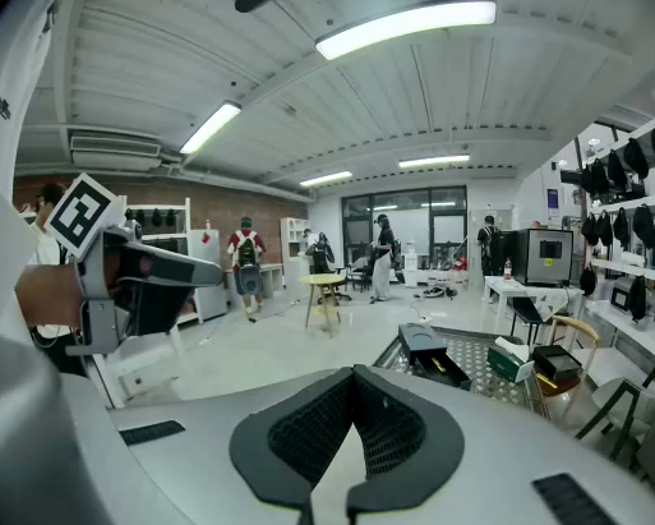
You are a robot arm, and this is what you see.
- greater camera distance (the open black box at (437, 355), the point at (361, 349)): the point at (361, 349)
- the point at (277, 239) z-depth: 510 cm
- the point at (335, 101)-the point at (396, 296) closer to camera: the point at (335, 101)
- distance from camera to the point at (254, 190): 426 cm
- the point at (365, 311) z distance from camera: 309 cm
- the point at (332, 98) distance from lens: 197 cm
